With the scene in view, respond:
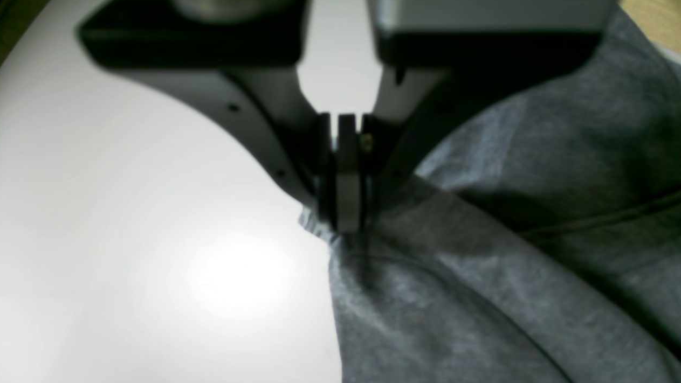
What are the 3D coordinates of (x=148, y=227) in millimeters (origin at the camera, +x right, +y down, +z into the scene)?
(-161, 30, 244)

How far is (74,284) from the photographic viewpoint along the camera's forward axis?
0.25 meters

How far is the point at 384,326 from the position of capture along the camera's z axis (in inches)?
5.74

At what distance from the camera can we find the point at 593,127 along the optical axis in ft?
0.51

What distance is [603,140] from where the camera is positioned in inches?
6.07

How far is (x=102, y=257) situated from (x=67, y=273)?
0.04 metres

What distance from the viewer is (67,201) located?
0.951 ft

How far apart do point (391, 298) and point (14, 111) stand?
0.59m

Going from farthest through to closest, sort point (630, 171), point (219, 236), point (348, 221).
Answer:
point (219, 236)
point (630, 171)
point (348, 221)

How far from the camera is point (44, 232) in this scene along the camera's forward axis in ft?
0.93

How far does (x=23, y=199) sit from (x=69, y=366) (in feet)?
0.70

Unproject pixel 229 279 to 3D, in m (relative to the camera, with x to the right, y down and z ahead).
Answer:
(-0.077, 0.062, 0.204)

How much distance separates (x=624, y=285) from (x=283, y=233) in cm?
18.4

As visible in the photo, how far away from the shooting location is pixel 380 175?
8.1 cm

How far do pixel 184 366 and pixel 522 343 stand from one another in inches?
7.77

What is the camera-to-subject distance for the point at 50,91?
39.1 centimetres

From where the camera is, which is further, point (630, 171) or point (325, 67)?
point (325, 67)

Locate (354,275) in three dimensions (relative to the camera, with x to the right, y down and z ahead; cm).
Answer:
(0.8, 4.5, 15.6)

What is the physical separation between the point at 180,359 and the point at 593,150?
0.28 metres

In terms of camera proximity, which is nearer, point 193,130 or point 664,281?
point 664,281

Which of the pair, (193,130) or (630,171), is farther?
(193,130)

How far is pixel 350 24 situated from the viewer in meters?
0.26

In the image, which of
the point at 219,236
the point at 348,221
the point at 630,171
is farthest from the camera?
the point at 219,236
